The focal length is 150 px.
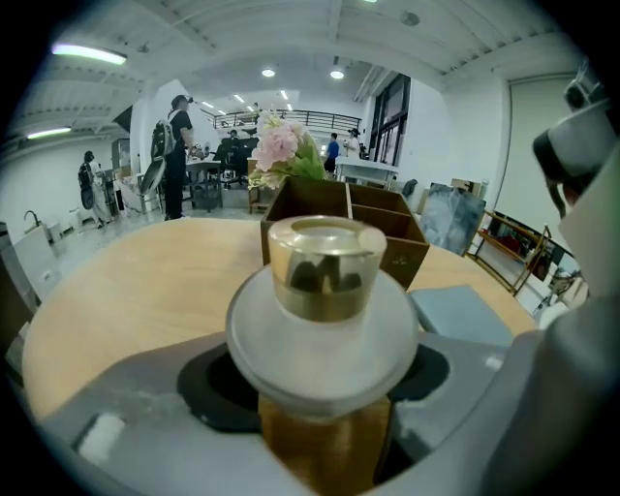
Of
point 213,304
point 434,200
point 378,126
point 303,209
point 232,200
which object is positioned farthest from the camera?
point 378,126

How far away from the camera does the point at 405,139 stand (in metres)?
2.425

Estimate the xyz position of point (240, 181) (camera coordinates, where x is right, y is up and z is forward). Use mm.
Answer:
(-1393, 1337, 2473)

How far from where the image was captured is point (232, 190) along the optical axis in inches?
80.74

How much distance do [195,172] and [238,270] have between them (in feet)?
8.913

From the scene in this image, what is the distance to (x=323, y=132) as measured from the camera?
4.969 meters

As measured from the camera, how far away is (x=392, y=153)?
10.917ft

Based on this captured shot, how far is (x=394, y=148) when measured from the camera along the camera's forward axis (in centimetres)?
320.4

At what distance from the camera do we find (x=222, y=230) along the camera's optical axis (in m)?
0.269

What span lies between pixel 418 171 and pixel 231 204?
10.967 ft

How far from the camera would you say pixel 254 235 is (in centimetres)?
26.0

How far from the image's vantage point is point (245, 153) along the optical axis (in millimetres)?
2230

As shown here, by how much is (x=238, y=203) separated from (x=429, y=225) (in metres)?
2.656

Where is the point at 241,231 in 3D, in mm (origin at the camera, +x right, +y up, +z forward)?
(-142, 40, 271)

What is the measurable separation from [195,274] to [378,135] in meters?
6.293

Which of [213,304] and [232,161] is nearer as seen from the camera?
[213,304]

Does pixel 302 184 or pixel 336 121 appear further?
pixel 336 121
